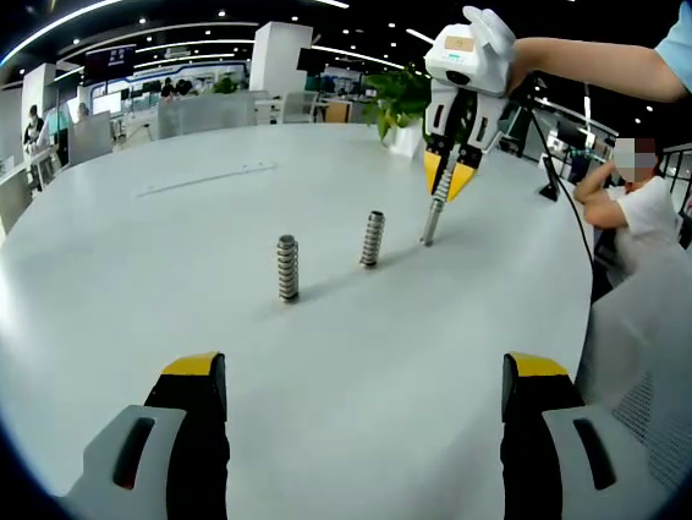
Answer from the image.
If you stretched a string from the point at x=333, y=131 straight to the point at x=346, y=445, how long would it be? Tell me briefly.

~1025 millimeters

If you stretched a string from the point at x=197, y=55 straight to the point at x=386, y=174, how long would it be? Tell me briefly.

~6758 millimeters

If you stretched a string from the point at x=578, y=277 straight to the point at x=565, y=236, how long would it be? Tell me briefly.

~179 millimeters

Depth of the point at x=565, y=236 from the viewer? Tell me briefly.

Its depth is about 401 millimeters.

